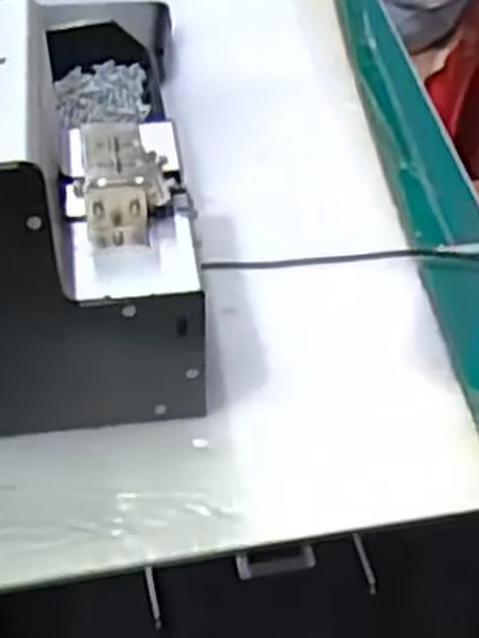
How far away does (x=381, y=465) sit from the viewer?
0.42 meters

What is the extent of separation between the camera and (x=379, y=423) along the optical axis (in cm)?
43.4

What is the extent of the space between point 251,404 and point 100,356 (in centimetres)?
7.9

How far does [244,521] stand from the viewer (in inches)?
15.63

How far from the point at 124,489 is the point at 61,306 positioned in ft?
0.27

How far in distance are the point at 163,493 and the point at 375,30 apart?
41.0 cm

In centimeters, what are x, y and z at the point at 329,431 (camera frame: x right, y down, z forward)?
(3.9, 5.0, 43.3)

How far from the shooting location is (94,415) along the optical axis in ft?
1.39

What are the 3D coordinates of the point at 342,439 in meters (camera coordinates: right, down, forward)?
(0.045, 0.053, 0.430)

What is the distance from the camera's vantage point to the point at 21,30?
0.43m

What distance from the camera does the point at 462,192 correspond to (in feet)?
1.89

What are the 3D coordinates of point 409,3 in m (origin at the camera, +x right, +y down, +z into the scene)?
(0.195, -0.365, 1.211)

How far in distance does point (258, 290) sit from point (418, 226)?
0.347 feet

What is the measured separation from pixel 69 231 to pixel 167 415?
9.1 cm

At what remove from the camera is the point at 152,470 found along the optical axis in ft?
1.35

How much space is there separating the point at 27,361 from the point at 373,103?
313 mm

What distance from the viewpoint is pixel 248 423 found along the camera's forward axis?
0.43 metres

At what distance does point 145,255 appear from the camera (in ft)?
1.32
